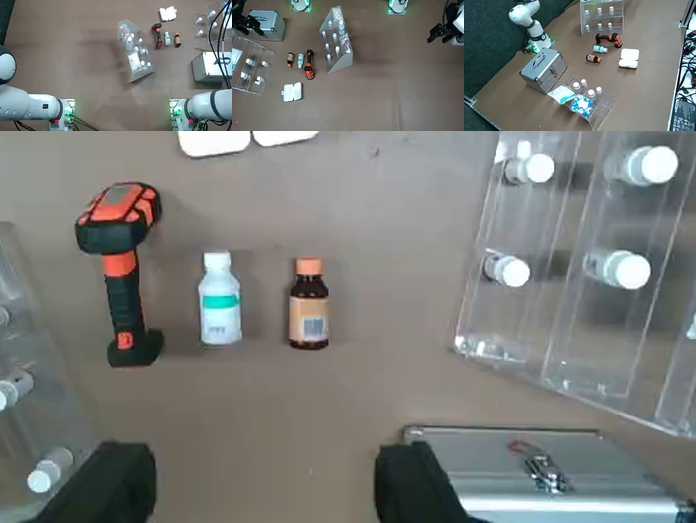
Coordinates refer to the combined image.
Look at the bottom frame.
1. Based on this photo, what's the distance between the brown medicine bottle @ x=309, y=307 and the white medicine bottle @ x=219, y=300? (Unit: cm) A rough figure will do. Write numbers in words.
Ten centimetres.
2. Length of the brown medicine bottle @ x=309, y=307? (Unit: cm) A rough figure will do. Write numbers in words.
Ten centimetres.
3. Any idea how wide the brown medicine bottle @ x=309, y=307 is? (Unit: cm) A rough figure will do. Write numbers in words.
Four centimetres.
